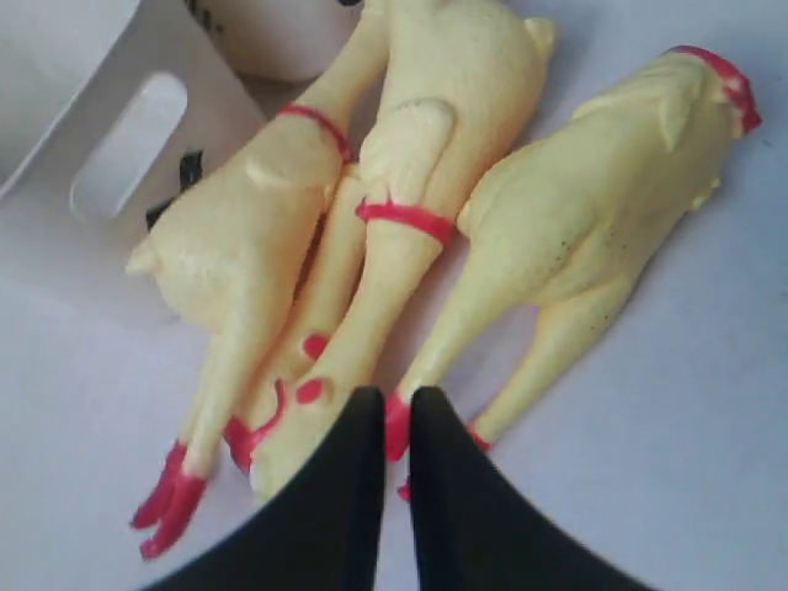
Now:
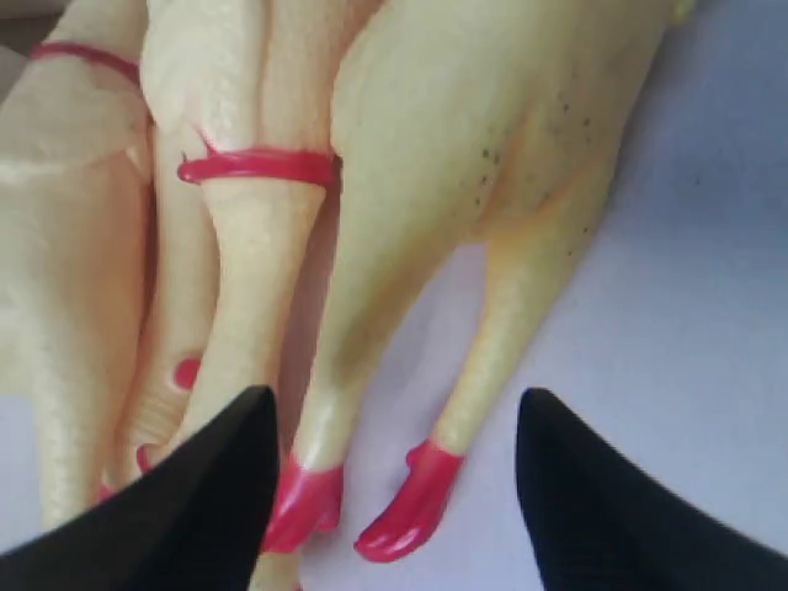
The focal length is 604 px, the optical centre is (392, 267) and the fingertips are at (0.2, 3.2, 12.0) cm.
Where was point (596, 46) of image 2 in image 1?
[639, 204]
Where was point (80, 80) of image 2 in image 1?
[313, 135]
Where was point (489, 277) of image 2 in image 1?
[537, 329]
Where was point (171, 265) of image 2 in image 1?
[323, 270]
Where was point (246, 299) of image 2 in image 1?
[375, 302]
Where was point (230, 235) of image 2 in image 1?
[380, 258]
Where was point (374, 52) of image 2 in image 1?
[516, 169]
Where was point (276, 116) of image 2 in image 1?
[433, 192]
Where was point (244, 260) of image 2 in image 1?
[382, 276]
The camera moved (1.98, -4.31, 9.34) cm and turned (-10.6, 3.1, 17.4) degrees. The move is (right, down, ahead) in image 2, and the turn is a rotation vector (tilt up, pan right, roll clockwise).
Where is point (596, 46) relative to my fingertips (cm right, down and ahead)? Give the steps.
In image 1: (639, 204)
Lens distortion: small
With the camera's turn undone = (639, 204) rotated by (10.6, -3.1, -17.4) degrees = (565, 22)
Disparity in x = 565 − 596 = -31 px
Pixels from centre = 565 − 392 = 173 px
Depth = (focal length × move right − pixels from centre × move ahead) ÷ disparity = (604 × 1.98 − 173 × 9.34) ÷ (-31) = (1195.92 − 1615.82) ÷ (-31) = -419.9 ÷ (-31) = 13.5 cm
Right of the camera = (x − centre x) × depth ÷ focal length = (596 − 392) × 13.5 ÷ 604 = 4.6 cm
Down from the camera = (y − centre y) × depth ÷ focal length = (46 − 267) × 13.5 ÷ 604 = -4.9 cm
Offset = (right, down, depth) − fingertips = (4.6, -4.9, 13.5) − (0.2, 3.2, 12.0) = (4.4, -8.1, 1.5) cm
Between the fingers? no
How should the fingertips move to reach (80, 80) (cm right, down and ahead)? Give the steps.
In image 1: (313, 135)
Lens distortion: small
With the camera's turn undone = (313, 135) rotated by (10.6, -3.1, -17.4) degrees = (218, 49)
Disparity in x = 218 − 80 = 138 px
Pixels from centre = 218 − 392 = -174 px
Depth = (focal length × move right − pixels from centre × move ahead) ÷ disparity = (604 × 1.98 − (-174) × 9.34) ÷ 138 = (1195.92 − (-1625.16)) ÷ 138 = 2821.08 ÷ 138 = 20.4 cm
Right of the camera ≈ -10.3 cm
Down from the camera ≈ -6.3 cm
Offset = (right, down, depth) − fingertips = (-10.3, -6.3, 20.4) − (0.2, 3.2, 12.0) = (-10.5, -9.5, 8.4) cm
Between the fingers? no
